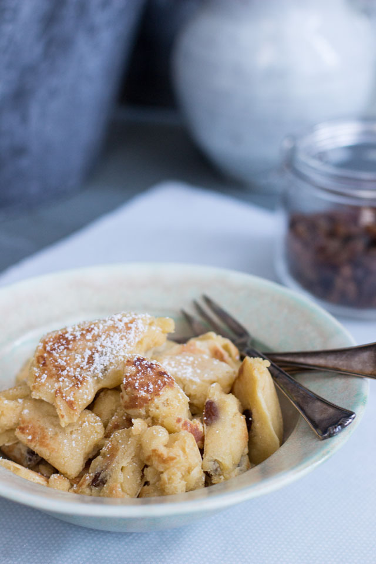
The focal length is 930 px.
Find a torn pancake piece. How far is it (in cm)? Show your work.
Pixel: (90, 359)
Edges: (31, 394), (168, 318)
Size in pixels = √((168 − 31)² + (394 − 318)²) = 157 px
Actual size ≈ 7.6 cm
Depth = focal length × actual size / size in pixels = 930 × 7.6 / 157 = 45.0 cm
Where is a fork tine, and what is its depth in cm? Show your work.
Pixel: (226, 318)
Edges: (202, 295), (249, 336)
Size in pixels = √((249 − 202)² + (336 − 295)²) = 62 px
Actual size ≈ 3.6 cm
Depth = focal length × actual size / size in pixels = 930 × 3.6 / 62 = 54.0 cm
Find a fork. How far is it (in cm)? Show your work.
Pixel: (286, 383)
Edges: (193, 301), (342, 429)
Size in pixels = √((342 − 193)² + (429 − 301)²) = 196 px
Actual size ≈ 9.6 cm
Depth = focal length × actual size / size in pixels = 930 × 9.6 / 196 = 45.6 cm
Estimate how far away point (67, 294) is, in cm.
53.9
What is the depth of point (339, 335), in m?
0.481
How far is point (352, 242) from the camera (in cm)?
63.5
